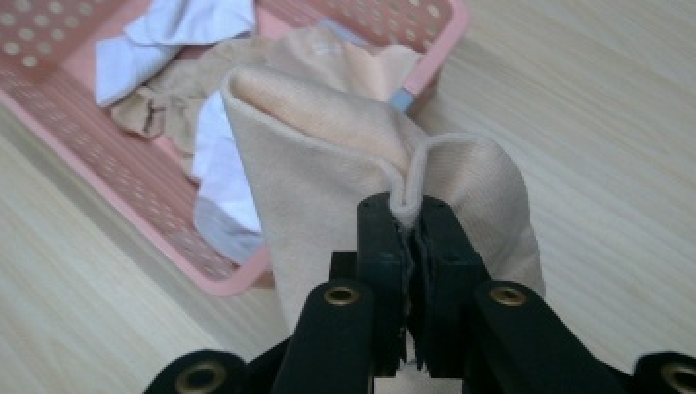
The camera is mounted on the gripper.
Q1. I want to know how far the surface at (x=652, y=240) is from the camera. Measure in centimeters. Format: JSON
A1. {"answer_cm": 26.6}

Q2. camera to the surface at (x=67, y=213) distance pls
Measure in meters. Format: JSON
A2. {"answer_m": 0.325}

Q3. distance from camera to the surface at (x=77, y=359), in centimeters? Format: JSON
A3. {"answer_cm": 29.1}

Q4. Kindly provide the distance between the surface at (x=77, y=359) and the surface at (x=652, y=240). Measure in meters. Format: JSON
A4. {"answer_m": 0.391}

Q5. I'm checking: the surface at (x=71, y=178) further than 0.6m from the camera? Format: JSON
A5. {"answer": false}

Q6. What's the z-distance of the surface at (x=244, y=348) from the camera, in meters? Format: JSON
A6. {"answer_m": 0.279}

